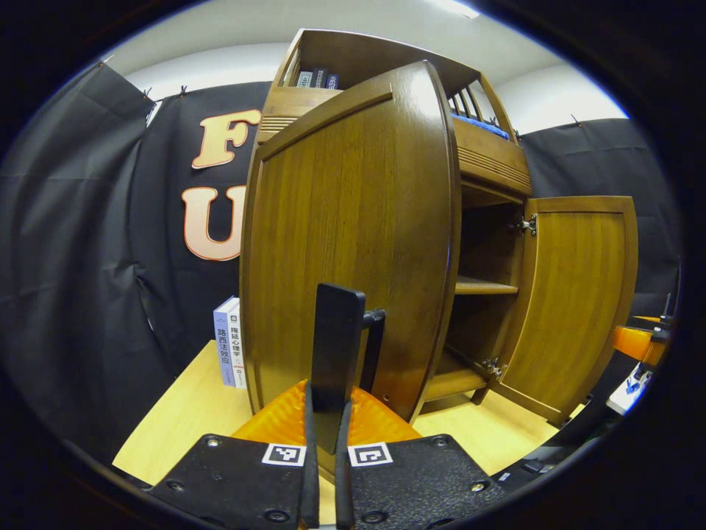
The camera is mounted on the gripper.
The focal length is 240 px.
**Question:** What's the 3D distance the spot at pixel (179, 129) to the spot at pixel (208, 283)? Use meters.
**Answer:** 0.821

**Question:** The spot at pixel (435, 299) is how far from the camera? Use meters.
**Answer:** 0.109

**Question:** Which is nearer in depth, the spot at pixel (453, 237) or the spot at pixel (179, 129)?
**Answer:** spot at pixel (453, 237)

**Question:** Looking at this photo, what's the depth of the spot at pixel (373, 274)? Use meters.
**Answer:** 0.143

**Question:** Estimate the distance from the camera to the spot at pixel (189, 410). Use meters.
**Answer:** 0.332

**Question:** Work out how far the spot at pixel (208, 283) is from the camera's viewpoint. Use meters.
**Answer:** 0.811

**Question:** Distance between the spot at pixel (435, 299) and the spot at pixel (453, 237) please
Use meters.
**Answer:** 0.034

